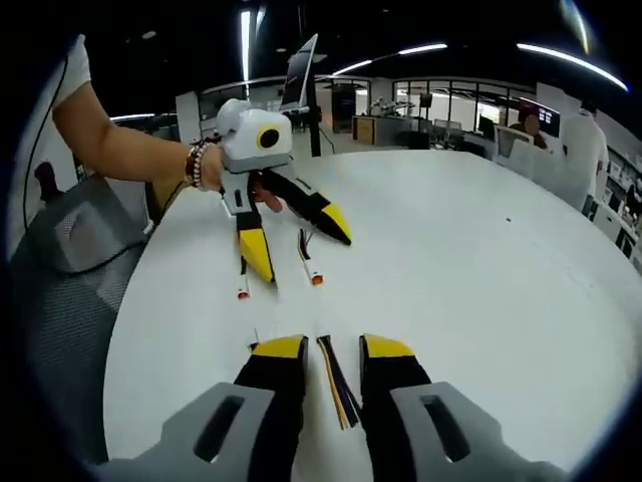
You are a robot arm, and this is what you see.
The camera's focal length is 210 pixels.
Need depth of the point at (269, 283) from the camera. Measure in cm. It's roughly 19.2 centimeters from the lens.
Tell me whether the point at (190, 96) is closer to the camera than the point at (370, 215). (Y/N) N.
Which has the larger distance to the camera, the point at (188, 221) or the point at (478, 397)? The point at (188, 221) sits farther back.
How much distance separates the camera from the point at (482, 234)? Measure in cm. It's roughly 24.2 centimeters from the lens.
